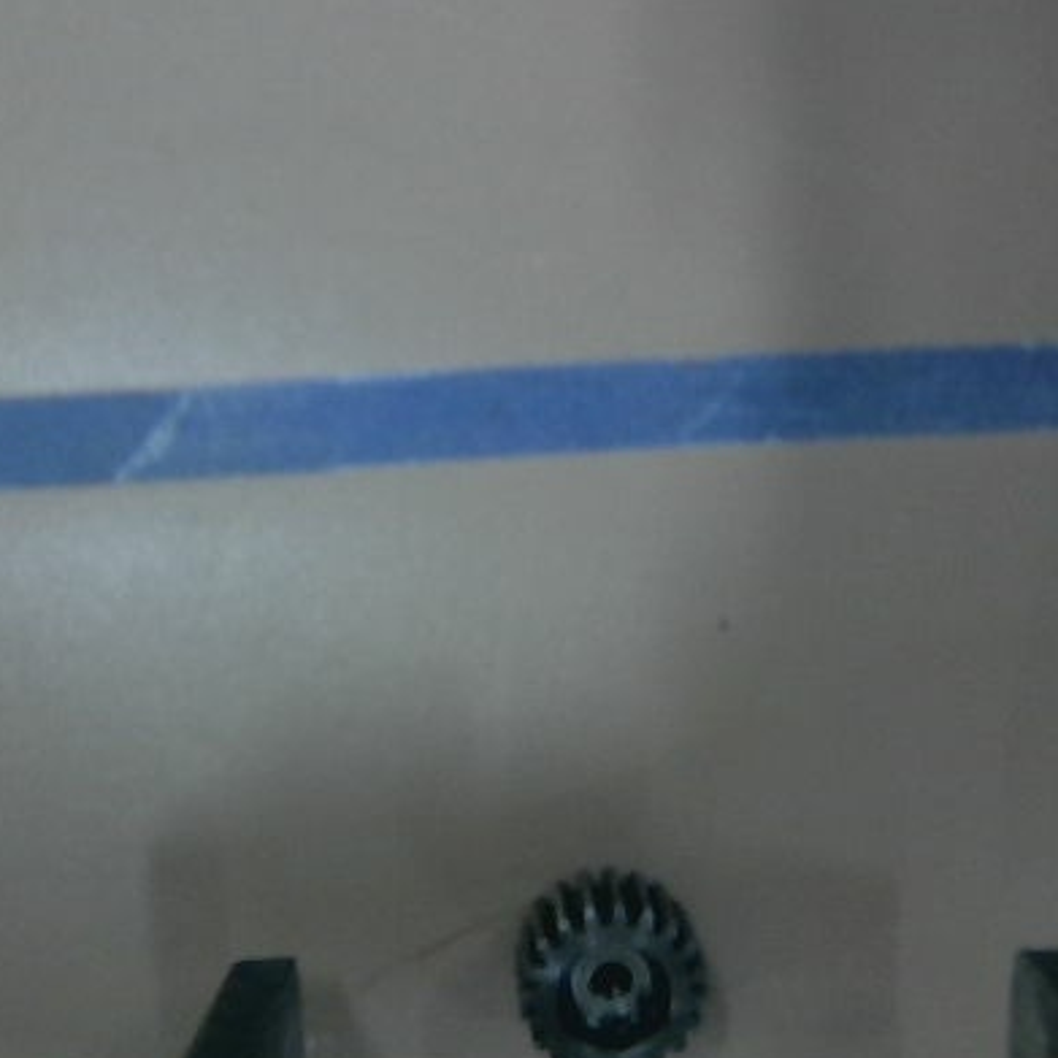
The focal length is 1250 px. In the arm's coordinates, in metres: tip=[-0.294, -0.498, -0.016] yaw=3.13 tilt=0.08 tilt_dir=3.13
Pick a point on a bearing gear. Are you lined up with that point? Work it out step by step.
Bearing gear: at (612, 964)
Spot straight below the gripper: (648, 988)
Offset right in the picture ≈ -0.005 m
Offset up in the picture ≈ 0.009 m
Picture right, in the arm's axes = (cos(yaw), sin(yaw)) = (cos(3.13), sin(3.13)) = (-1.000, 0.012)
Picture up, in the arm's axes = (-sin(yaw), cos(yaw)) = (-0.012, -1.000)
Move = offset right · picture right + offset up · picture up = -0.005 · (-1.000, 0.012) + 0.009 · (-0.012, -1.000) = (0.005, -0.009) m
Goal = tip + move = (-0.294, -0.498) + (0.005, -0.009) = (-0.289, -0.507) m
Length of the move = √(0.005² + (-0.009)²) = 0.010 m
Lined up (within 0.02 m)? 0.010 < 0.02, so yes
